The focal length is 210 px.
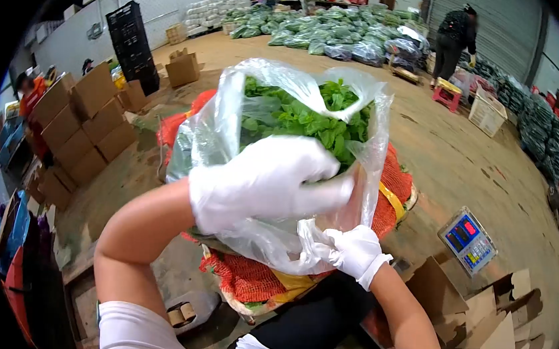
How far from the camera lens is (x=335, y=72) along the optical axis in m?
0.469

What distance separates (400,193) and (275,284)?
42.0 cm

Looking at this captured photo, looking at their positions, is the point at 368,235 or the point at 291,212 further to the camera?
the point at 368,235

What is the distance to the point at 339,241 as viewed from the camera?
29.7 centimetres

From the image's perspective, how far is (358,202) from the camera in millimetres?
403

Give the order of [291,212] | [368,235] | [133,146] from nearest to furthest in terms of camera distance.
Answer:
[291,212] → [368,235] → [133,146]

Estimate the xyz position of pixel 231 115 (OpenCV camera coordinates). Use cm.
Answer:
(-9.1, -11.2, 36.9)

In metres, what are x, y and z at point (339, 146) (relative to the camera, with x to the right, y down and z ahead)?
(0.120, -0.058, 0.399)

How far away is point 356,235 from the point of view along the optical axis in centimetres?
29.9

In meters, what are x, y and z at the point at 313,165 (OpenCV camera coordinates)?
(0.031, -0.009, 0.186)

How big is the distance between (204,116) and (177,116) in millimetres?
657

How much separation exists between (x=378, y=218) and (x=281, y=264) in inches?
12.28

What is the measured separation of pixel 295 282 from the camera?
42.5cm

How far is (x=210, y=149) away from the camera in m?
0.314

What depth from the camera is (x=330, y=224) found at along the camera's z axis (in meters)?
0.385

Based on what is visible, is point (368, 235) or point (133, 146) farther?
point (133, 146)

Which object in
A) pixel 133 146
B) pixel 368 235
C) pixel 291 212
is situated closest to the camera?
pixel 291 212

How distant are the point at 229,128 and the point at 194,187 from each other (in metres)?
0.211

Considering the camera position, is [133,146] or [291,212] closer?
[291,212]

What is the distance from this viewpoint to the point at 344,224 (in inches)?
15.06

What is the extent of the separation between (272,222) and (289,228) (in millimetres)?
35

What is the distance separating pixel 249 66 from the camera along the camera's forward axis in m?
0.426

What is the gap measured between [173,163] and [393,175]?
1.821 feet
